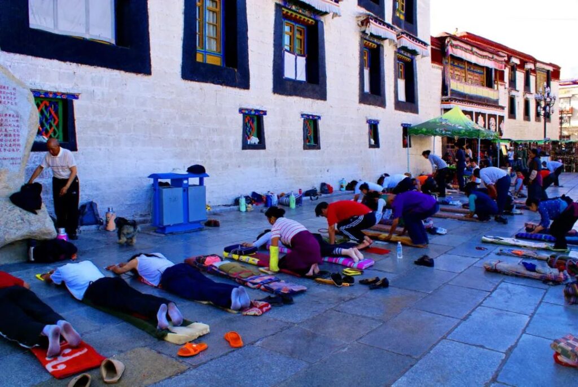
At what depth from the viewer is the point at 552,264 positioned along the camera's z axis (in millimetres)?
6660

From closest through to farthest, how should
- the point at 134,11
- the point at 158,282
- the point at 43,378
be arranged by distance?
the point at 43,378, the point at 158,282, the point at 134,11

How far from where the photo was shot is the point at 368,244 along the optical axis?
804cm

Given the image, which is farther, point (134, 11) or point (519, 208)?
point (519, 208)

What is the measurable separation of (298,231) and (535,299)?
2987mm

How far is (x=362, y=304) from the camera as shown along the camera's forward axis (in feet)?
17.3

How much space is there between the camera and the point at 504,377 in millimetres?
3562

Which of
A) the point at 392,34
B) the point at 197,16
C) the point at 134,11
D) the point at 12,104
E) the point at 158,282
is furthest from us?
the point at 392,34

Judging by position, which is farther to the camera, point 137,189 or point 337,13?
point 337,13

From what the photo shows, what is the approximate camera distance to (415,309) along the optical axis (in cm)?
505

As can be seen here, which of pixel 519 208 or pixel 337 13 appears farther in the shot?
pixel 337 13

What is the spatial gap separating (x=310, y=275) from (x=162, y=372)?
2.94 meters

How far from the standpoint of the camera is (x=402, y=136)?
21109 mm

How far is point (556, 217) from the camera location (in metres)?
7.73

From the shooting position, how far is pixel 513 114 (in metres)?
33.3

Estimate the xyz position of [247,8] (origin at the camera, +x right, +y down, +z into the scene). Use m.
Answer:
(-1.16, -5.17, 12.96)

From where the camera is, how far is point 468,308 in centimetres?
510

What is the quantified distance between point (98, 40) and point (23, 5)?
174cm

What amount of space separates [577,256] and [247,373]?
6189 mm

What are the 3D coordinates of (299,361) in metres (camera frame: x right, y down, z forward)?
(0.09, 1.38, 3.80)

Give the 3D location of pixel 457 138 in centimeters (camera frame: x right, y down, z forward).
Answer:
(965, -317, 2648)

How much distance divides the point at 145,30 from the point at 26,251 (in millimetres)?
5703

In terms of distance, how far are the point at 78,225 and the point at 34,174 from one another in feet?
4.86
